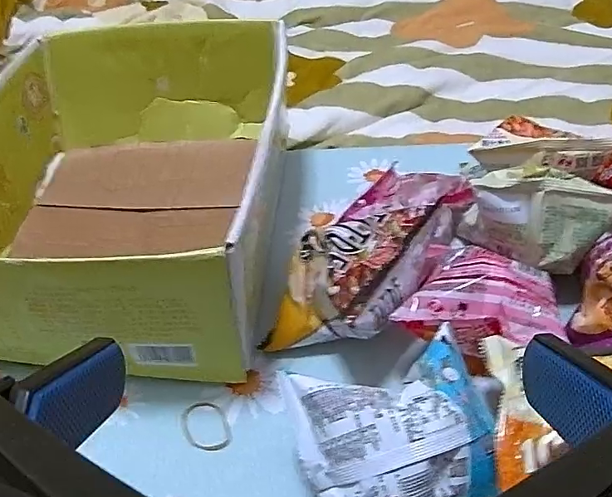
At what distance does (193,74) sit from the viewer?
57.2cm

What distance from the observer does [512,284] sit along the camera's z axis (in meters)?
0.38

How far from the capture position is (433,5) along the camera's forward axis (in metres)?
1.19

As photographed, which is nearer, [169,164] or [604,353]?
[604,353]

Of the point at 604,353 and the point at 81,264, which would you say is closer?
the point at 81,264

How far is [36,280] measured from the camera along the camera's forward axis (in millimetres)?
338

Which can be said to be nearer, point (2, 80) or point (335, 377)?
point (335, 377)

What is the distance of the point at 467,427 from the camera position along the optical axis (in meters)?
0.31

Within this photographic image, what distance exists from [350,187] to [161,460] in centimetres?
29.1

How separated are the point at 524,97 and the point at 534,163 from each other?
0.57m

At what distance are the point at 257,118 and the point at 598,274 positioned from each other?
0.35 metres

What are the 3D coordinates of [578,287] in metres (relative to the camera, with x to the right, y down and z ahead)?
(0.206, 0.032, 0.439)

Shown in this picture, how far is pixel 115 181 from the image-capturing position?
568 millimetres

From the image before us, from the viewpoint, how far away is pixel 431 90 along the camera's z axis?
38.97 inches

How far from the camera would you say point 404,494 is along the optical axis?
30.0 cm

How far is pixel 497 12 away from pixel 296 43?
16.69 inches

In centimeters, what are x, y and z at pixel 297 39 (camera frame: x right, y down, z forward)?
(-1.7, -39.8, 113.5)
